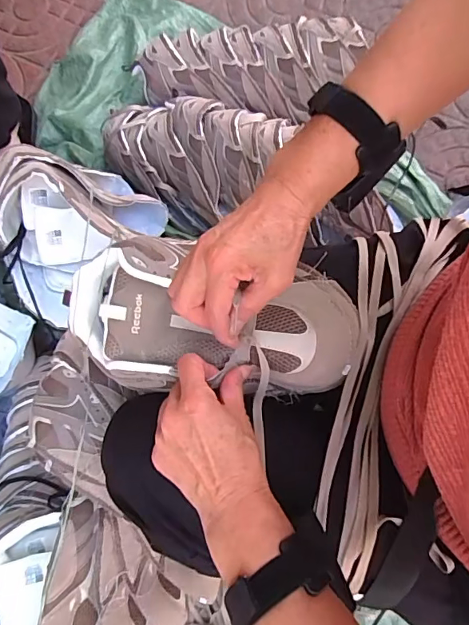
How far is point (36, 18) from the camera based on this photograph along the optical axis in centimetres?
96.5

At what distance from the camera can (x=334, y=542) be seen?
1.164ft

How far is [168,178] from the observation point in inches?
30.16

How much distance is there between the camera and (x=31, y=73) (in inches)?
36.84

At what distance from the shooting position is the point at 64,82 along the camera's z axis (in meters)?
0.91

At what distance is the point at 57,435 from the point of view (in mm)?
506

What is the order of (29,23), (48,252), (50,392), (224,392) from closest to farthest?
(224,392), (50,392), (48,252), (29,23)

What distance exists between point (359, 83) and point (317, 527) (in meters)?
0.33

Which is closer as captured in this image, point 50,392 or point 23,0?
point 50,392

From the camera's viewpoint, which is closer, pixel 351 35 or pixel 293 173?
pixel 293 173

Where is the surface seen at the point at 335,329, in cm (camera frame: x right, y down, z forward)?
(8.5, 1.5, 39.3)

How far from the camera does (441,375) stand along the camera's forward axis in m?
0.28

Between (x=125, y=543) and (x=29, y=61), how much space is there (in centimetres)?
93.7

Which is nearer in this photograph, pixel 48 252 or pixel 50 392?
pixel 50 392

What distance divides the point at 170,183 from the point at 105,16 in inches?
17.86

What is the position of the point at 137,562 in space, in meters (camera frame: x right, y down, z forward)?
(-0.115, 0.294, 0.530)

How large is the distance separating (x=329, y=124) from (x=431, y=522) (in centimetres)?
31.0

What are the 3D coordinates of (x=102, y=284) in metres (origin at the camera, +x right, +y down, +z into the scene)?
(-0.126, -0.027, 0.434)

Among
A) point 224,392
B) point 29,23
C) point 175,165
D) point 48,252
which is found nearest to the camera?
point 224,392

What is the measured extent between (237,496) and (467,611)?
0.22 m

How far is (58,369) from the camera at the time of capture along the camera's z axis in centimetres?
52.6

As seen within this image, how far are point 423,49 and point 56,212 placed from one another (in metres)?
0.47

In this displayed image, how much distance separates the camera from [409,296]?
417 mm
